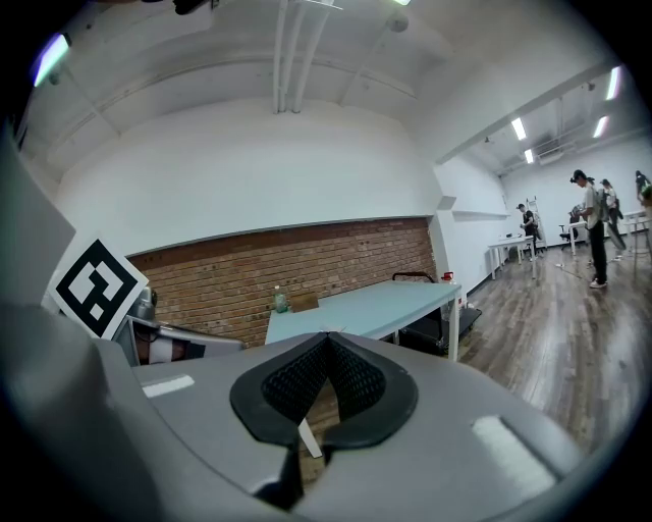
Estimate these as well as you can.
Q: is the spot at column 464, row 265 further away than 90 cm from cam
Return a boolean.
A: True
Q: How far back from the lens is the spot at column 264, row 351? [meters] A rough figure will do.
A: The spot at column 264, row 351 sits about 0.08 m away.
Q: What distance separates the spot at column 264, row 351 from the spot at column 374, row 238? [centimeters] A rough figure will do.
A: They're about 160 cm apart.
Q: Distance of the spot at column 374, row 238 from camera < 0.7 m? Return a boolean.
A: False
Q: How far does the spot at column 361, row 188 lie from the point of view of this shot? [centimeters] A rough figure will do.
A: Estimated at 141 cm.
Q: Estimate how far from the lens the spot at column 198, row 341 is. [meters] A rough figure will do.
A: 0.10 m.
